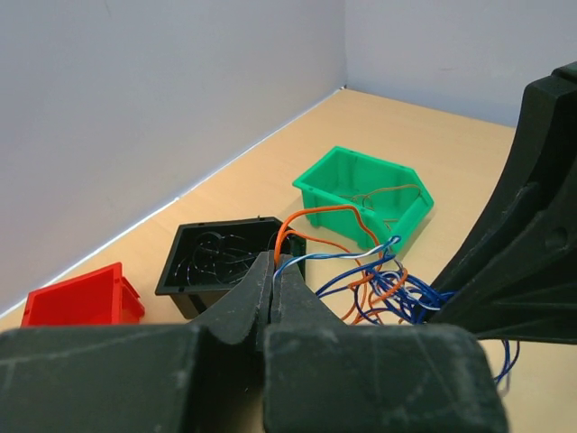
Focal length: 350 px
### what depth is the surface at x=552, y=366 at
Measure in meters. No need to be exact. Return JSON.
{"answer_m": 0.38}

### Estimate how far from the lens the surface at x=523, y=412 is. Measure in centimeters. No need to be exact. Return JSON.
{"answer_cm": 35}

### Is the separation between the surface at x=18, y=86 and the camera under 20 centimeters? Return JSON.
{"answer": false}

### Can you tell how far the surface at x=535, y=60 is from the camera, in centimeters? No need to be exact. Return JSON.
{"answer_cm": 64}

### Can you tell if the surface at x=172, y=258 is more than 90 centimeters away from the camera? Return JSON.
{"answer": false}

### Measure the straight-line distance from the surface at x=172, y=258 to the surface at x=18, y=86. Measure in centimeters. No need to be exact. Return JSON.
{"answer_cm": 29}

